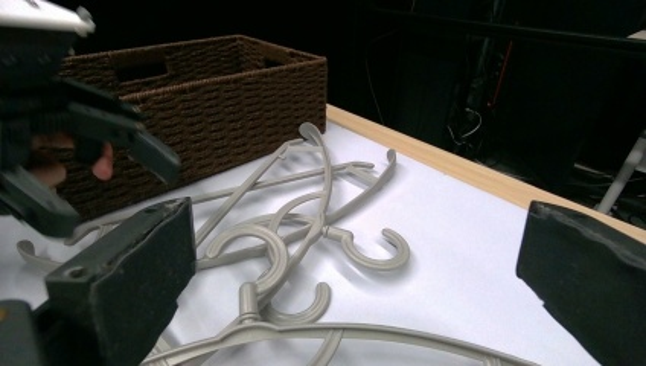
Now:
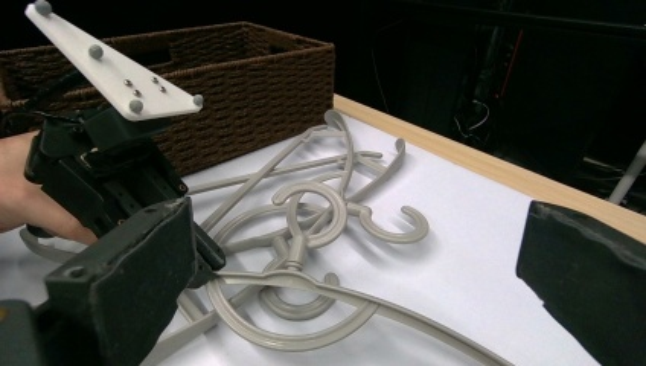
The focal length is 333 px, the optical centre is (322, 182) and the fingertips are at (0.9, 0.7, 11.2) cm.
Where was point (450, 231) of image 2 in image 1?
[439, 241]
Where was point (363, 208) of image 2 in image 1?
[344, 232]
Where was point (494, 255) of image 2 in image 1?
[483, 265]
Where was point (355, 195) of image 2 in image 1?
[345, 207]
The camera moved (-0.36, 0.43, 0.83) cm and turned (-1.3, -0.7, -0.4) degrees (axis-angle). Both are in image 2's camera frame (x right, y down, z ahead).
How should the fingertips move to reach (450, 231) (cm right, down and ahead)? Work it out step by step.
Same point in image 1: (439, 241)
Lens distortion: small
With the camera's turn undone = (439, 241) rotated by (1.3, 0.7, 0.4) degrees = (443, 234)
Parallax in x = 443 - 450 = -7 px, too small to triangulate
Estimated depth ≈ 33.1 cm
Right of the camera = (x - centre x) · depth / focal length = (450 - 322) · 33.1 / 333 = 12.7 cm
Down from the camera = (y - centre y) · depth / focal length = (231 - 182) · 33.1 / 333 = 4.9 cm
Offset = (right, down, depth) - fingertips = (12.7, 4.9, 33.1) - (0.9, 0.7, 11.2) = (11.8, 4.2, 21.9) cm
Between the fingers? no
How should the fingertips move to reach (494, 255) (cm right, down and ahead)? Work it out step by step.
Same point in image 1: (483, 265)
Lens distortion: small
With the camera's turn undone = (483, 265) rotated by (1.3, 0.7, 0.4) degrees = (487, 259)
Parallax in x = 487 - 494 = -7 px, too small to triangulate
Estimated depth ≈ 30.3 cm
Right of the camera ≈ 15.8 cm
Down from the camera ≈ 6.7 cm
Offset = (right, down, depth) - fingertips = (15.8, 6.7, 30.3) - (0.9, 0.7, 11.2) = (14.9, 6.0, 19.1) cm
Between the fingers? no
